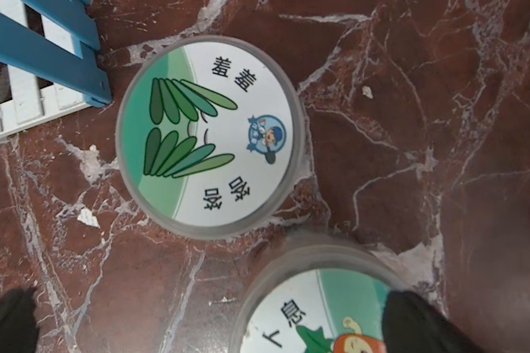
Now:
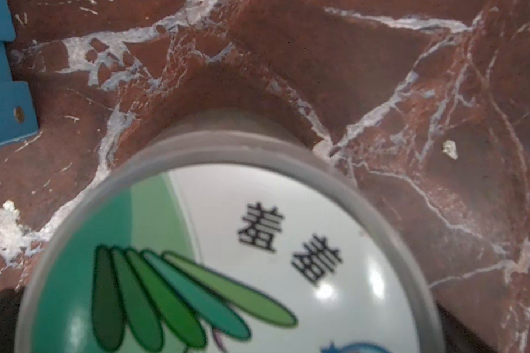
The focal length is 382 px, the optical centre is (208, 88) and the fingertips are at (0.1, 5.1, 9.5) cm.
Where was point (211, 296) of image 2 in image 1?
[200, 97]
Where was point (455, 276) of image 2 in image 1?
[382, 176]
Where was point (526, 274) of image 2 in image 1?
[432, 172]
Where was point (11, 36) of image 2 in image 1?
[98, 47]
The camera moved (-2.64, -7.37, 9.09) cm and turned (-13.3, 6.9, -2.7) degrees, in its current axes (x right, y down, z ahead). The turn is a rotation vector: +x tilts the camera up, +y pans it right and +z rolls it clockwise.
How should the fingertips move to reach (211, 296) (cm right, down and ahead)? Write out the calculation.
In image 1: (200, 97)
Lens distortion: small
Without the rotation = (200, 97) rotated by (13.3, -6.9, 2.7) degrees = (154, 5)
Parallax in y = 5 - 296 = -291 px
Pixels from centre = 5 - 88 = -83 px
Depth = (focal length * move down - pixels from centre * move ahead) / parallax = (382 * (-7.37) - (-83) * 9.09) / (-291) = (-2815.34 - (-754.47)) / (-291) = -2060.87 / (-291) = 7.1 cm
Right of the camera ≈ 0.1 cm
Down from the camera ≈ 3.6 cm
From the fingertips = (right, down, depth) - fingertips = (0.1, 3.6, 7.1) - (0.1, 5.1, 9.5) = (0.0, -1.5, -2.4) cm
Between the fingers? no
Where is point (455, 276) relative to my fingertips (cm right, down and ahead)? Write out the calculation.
In image 1: (382, 176)
Lens distortion: small
Without the rotation = (382, 176) rotated by (13.3, -6.9, 2.7) degrees = (323, 90)
Parallax in y = 90 - 276 = -186 px
Pixels from centre = 90 - 88 = 2 px
Depth = (focal length * move down - pixels from centre * move ahead) / parallax = (382 * (-7.37) - 2 * 9.09) / (-186) = (-2815.34 - 18.18) / (-186) = -2833.52 / (-186) = 15.2 cm
Right of the camera ≈ 9.8 cm
Down from the camera ≈ 7.1 cm
From the fingertips = (right, down, depth) - fingertips = (9.8, 7.1, 15.2) - (0.1, 5.1, 9.5) = (9.7, 2.0, 5.7) cm
Between the fingers? no
